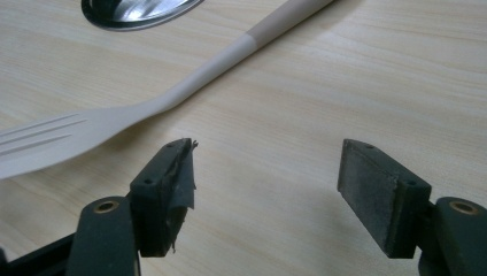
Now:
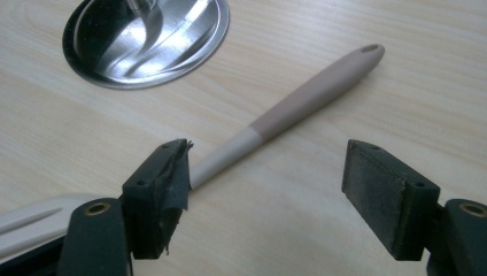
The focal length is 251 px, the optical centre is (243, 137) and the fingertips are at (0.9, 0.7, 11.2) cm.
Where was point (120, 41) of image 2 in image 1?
out of view
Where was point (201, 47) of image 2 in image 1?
out of view
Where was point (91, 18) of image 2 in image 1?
out of view
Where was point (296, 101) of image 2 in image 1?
[288, 10]
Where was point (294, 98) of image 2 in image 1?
[285, 8]
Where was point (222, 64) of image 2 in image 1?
[221, 0]
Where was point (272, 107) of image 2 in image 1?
[264, 18]
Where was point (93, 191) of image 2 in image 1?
[107, 107]
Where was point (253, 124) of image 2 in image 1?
[247, 33]
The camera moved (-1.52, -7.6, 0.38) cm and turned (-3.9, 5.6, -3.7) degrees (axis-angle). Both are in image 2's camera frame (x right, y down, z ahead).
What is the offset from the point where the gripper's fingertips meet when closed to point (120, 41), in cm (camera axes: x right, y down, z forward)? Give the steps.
Match in image 1: out of view, so can't triangulate
Estimated depth ≈ 20.9 cm
Right of the camera ≈ -10.4 cm
Down from the camera ≈ -8.1 cm
From the fingertips = (right, down, depth) - fingertips = (-10.4, -8.1, 20.9) - (0.9, 0.7, 11.2) = (-11.3, -8.8, 9.7) cm
Is that point where the fingertips would close? no
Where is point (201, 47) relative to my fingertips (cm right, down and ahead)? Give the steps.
Match in image 1: out of view, so can't triangulate
Estimated depth ≈ 20.2 cm
Right of the camera = (x - centre x) · depth / focal length = (201 - 243) · 20.2 / 251 = -3.4 cm
Down from the camera = (y - centre y) · depth / focal length = (47 - 137) · 20.2 / 251 = -7.2 cm
From the fingertips = (right, down, depth) - fingertips = (-3.4, -7.2, 20.2) - (0.9, 0.7, 11.2) = (-4.3, -7.9, 9.0) cm
Is that point where the fingertips would close? no
